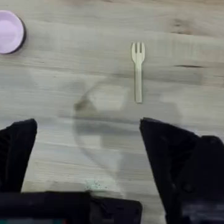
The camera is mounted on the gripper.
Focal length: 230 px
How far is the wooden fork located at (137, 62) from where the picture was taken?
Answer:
Around 43.6 centimetres.
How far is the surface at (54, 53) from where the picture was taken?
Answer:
Around 42.6 centimetres.
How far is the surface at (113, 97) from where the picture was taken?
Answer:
Around 44.5 centimetres.
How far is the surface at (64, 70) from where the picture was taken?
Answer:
Around 43.2 centimetres.
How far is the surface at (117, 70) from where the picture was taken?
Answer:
Around 43.9 centimetres.
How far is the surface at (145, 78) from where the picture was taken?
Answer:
Around 44.5 centimetres.
